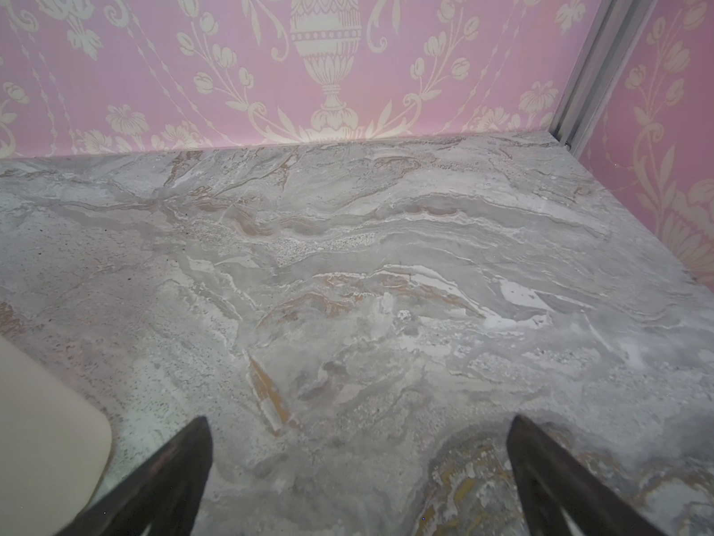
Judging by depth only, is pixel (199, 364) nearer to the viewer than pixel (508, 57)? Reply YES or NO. YES
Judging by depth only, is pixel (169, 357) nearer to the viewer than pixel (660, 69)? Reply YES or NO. YES
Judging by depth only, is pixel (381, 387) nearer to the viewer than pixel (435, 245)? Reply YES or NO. YES
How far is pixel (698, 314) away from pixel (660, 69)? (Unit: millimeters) roughly 255 mm
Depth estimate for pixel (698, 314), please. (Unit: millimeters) roughly 210 mm
